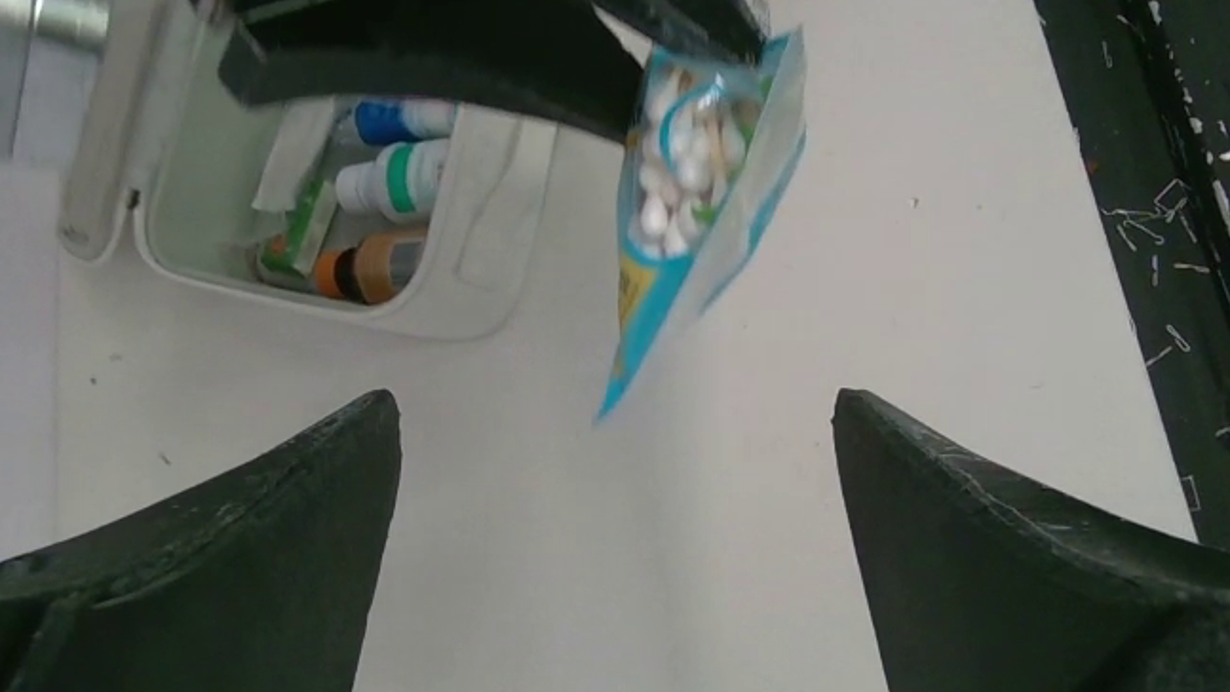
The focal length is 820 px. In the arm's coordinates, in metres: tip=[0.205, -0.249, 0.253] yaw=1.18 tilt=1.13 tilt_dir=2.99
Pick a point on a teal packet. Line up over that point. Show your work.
Teal packet: pixel (719, 128)
Where the gripper would land: (864, 449)
Gap right in the picture ≈ 0.013 m, after correcting for the viewing angle (in raw pixels, the point is left of the landing spot)
Gap up in the picture ≈ 0.062 m
Picture right, in the arm's axes = (cos(yaw), sin(yaw)) = (cos(1.18), sin(1.18)) = (0.381, 0.925)
Picture up, in the arm's axes = (-sin(yaw), cos(yaw)) = (-0.925, 0.381)
Move = gap right × picture right + gap up × picture up = 0.013 × (0.381, 0.925) + 0.062 × (-0.925, 0.381) = (-0.052, 0.036) m
Target = tip + move = (0.205, -0.249) + (-0.052, 0.036) = (0.153, -0.213) m
Distance to move = √((-0.052)² + 0.036²) = 0.063 m
Lined up already (within 0.02 m)? 0.063 ≥ 0.02, so no
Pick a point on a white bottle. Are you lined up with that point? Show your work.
White bottle: pixel (388, 187)
Where the gripper would land: (864, 449)
Gap right in the picture ≈ -0.233 m
Gap up in the picture ≈ 0.142 m
Picture right, in the arm's axes = (cos(yaw), sin(yaw)) = (cos(1.18), sin(1.18)) = (0.381, 0.925)
Picture up, in the arm's axes = (-sin(yaw), cos(yaw)) = (-0.925, 0.381)
Move = gap right × picture right + gap up × picture up = -0.233 × (0.381, 0.925) + 0.142 × (-0.925, 0.381) = (-0.220, -0.161) m
Target = tip + move = (0.205, -0.249) + (-0.220, -0.161) = (-0.015, -0.410) m
Distance to move = √((-0.220)² + (-0.161)²) = 0.273 m
Lined up (within 0.02 m)? 0.273 ≥ 0.02, so no
